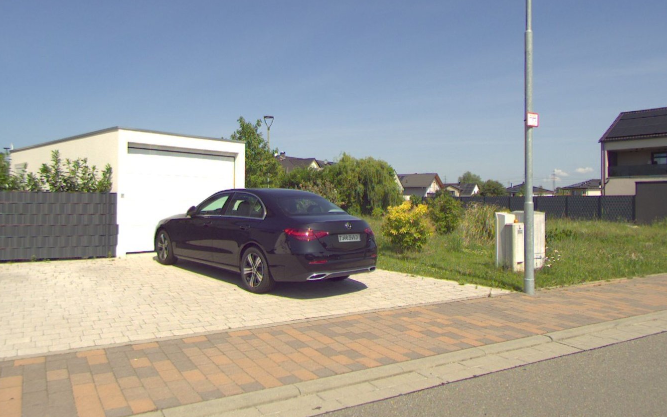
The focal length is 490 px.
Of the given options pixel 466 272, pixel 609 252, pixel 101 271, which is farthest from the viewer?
pixel 609 252

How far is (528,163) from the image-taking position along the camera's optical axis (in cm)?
758

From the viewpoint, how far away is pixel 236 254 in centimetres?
718

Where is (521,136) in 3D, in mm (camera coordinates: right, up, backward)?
(2806, 1048, -7533)

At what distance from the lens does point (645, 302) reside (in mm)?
6883

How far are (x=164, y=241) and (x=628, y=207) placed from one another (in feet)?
130

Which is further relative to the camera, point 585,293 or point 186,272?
point 186,272

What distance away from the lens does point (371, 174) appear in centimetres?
5080

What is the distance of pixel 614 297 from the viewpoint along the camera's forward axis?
718cm

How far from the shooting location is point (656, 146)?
1671 inches

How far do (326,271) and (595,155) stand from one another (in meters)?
43.0

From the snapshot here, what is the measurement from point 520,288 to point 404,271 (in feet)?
6.28

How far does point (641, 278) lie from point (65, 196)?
10506mm

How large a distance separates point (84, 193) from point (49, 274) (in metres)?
2.28

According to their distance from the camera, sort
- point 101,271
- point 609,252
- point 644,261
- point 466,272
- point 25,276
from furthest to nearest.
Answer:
point 609,252, point 644,261, point 466,272, point 101,271, point 25,276

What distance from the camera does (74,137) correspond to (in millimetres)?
10774

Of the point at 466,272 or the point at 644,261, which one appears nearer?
the point at 466,272

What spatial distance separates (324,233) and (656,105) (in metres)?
46.4

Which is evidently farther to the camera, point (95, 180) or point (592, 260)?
point (592, 260)

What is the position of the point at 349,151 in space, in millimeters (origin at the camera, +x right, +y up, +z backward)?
(1707, 6076, -54652)

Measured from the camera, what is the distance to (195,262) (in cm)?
898

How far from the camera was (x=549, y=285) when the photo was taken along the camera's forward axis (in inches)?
312

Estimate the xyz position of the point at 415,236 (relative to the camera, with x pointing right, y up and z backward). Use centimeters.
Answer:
(197, -65, -1215)
